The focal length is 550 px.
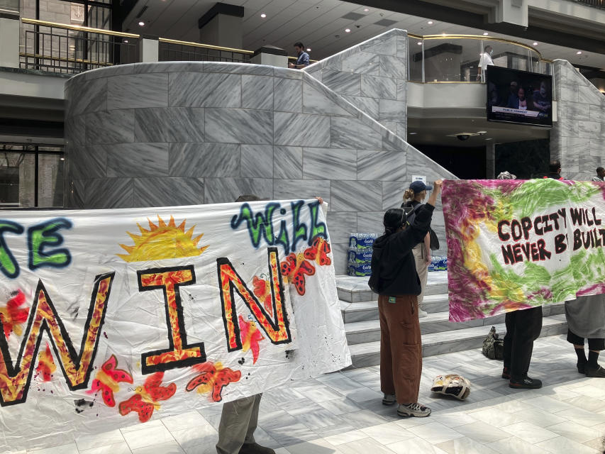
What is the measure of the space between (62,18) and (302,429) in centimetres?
2137

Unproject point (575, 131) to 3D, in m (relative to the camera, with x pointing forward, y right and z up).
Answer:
(16.72, 8.21, 2.87)

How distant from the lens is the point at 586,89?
16.8 metres

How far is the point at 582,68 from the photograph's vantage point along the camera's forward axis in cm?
2809

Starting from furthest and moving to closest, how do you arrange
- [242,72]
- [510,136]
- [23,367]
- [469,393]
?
1. [510,136]
2. [242,72]
3. [469,393]
4. [23,367]

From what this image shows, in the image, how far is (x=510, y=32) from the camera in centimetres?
2279

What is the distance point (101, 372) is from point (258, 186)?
6.42 metres

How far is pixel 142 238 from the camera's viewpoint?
3909mm

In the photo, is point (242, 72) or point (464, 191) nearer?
point (464, 191)

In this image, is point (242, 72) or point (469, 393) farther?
point (242, 72)

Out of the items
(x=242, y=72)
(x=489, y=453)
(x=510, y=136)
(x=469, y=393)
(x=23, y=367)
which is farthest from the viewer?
(x=510, y=136)

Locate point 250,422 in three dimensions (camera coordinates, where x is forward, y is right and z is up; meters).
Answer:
(4.26, -0.40, -1.51)

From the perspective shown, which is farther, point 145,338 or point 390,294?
point 390,294

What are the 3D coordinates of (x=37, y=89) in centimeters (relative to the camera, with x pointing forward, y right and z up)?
(1328, -642, 334)

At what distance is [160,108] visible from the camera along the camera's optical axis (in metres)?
9.69

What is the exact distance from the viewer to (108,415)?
11.7ft

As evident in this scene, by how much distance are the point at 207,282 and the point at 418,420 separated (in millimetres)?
2287

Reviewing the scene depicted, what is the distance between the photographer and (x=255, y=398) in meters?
4.25

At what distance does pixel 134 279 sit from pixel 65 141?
29.1ft

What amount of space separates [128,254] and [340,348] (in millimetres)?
1841

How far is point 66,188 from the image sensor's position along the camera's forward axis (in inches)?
458

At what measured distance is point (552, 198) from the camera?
6242mm

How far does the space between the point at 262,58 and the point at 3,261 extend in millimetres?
11450
